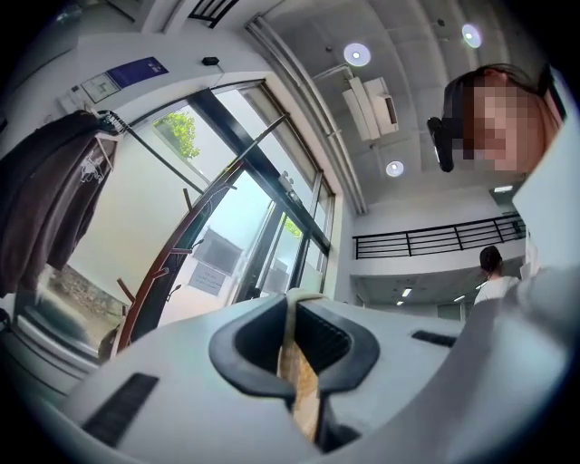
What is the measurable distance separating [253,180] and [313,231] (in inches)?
58.73

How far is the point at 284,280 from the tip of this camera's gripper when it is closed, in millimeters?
1911

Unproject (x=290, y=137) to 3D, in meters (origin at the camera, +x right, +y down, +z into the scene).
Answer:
(0.060, -2.190, 2.930)

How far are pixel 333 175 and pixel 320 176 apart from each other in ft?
1.598

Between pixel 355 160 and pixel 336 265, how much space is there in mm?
3673

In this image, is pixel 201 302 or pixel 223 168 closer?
pixel 201 302

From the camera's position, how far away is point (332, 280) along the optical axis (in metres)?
2.730

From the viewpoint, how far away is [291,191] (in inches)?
82.22

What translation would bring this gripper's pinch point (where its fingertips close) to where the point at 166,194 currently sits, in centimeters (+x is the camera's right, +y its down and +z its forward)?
(-100.5, -33.2, 77.6)

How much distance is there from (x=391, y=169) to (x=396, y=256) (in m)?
2.584

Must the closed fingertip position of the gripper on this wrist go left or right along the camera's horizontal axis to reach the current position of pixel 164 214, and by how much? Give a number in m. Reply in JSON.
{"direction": "left", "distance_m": 0.991}

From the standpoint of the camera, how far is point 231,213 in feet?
4.496

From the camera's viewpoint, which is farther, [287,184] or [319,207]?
[319,207]

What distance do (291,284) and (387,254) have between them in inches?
130.80

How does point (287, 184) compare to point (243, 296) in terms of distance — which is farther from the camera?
point (287, 184)

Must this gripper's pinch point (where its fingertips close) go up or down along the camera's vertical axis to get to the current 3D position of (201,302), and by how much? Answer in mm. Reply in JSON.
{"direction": "down", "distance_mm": 589}

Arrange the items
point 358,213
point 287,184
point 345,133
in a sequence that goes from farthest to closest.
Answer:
point 358,213 → point 345,133 → point 287,184

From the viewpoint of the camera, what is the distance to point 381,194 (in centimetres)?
477.0

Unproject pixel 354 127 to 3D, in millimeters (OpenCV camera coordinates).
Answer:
(1906, -2889, 3150)

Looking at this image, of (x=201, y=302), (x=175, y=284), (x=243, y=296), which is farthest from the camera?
(x=243, y=296)

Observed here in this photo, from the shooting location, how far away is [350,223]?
169.83 inches

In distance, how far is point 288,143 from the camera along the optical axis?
2.905 meters

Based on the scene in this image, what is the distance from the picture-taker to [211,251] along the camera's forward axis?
45.10 inches

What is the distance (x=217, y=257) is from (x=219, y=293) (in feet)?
1.107

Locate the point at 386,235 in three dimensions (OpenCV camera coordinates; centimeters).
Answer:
(313.7, 21.8, 380.6)

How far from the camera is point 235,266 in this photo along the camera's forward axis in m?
1.317

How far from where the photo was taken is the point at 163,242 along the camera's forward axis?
0.840 m
